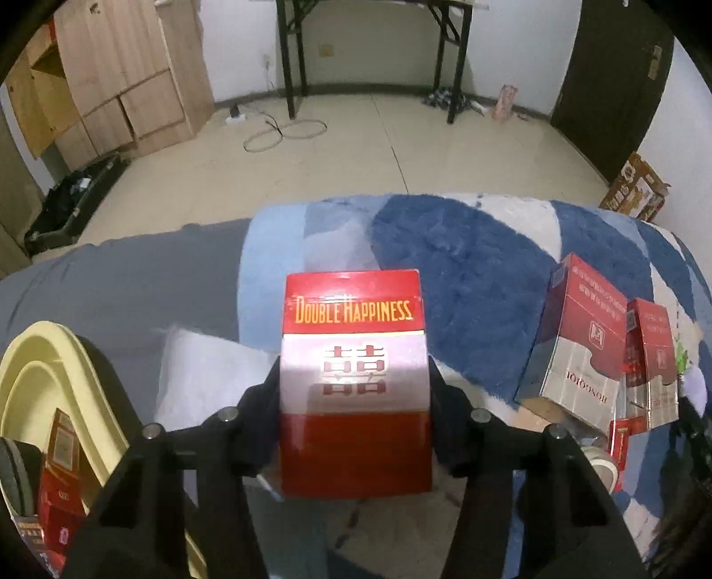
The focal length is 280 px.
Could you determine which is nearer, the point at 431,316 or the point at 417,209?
the point at 431,316

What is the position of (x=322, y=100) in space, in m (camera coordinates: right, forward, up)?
(-0.207, 1.406, 1.186)

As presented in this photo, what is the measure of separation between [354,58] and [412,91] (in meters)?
0.481

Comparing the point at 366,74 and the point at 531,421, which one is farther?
the point at 366,74

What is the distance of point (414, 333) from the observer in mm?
102

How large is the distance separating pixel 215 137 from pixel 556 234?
161.4 cm

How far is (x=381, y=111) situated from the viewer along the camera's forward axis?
1.326 metres

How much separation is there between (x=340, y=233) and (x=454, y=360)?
89 mm

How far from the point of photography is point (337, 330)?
103mm

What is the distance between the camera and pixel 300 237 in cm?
15.0

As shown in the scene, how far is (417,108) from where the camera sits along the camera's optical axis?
4.548 feet

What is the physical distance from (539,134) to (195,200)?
2.211 m

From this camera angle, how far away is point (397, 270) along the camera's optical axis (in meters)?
0.114

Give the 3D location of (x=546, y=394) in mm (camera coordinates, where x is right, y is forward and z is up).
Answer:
(81, 89, -44)

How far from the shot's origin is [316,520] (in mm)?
83

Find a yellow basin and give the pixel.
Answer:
(57, 401)

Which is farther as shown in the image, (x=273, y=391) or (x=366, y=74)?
(x=366, y=74)

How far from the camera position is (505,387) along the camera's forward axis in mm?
110
